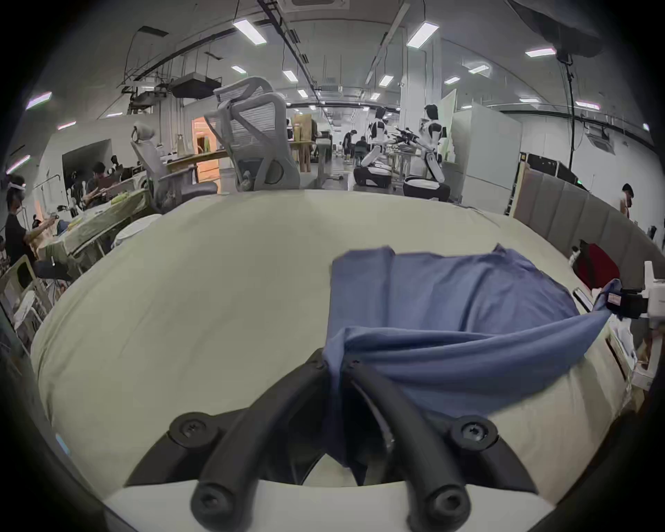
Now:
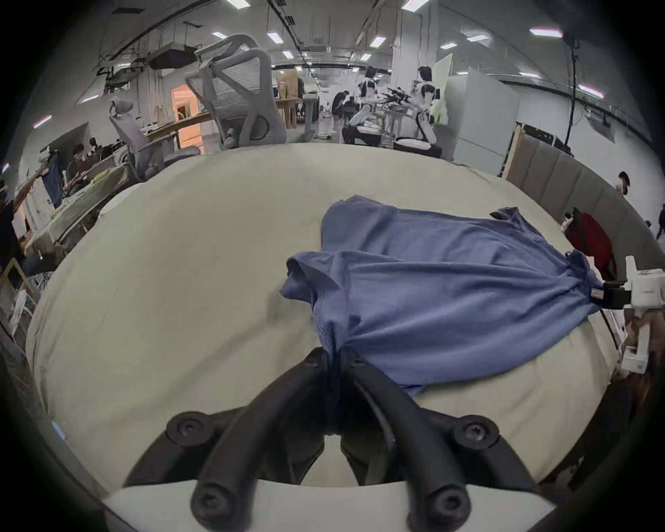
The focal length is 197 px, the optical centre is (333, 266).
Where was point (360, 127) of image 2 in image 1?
[371, 168]
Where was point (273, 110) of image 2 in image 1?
[288, 155]
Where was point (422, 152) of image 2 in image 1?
[430, 193]
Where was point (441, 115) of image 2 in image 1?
[448, 153]
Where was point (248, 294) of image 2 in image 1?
[261, 356]
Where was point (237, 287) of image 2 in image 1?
[251, 348]
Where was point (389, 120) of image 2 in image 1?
[399, 160]
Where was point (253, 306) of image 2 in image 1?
[265, 368]
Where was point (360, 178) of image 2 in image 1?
[370, 231]
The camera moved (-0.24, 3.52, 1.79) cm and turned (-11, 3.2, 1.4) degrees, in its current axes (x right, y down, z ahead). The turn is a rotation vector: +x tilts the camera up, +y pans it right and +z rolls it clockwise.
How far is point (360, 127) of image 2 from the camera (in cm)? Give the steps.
Same point in image 1: (371, 168)
Lens distortion: too large to triangulate
Estimated depth ≈ 280.7 cm
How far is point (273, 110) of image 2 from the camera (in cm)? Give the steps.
Same point in image 1: (288, 155)
Lens distortion: too large to triangulate
Estimated depth ≈ 70.3 cm
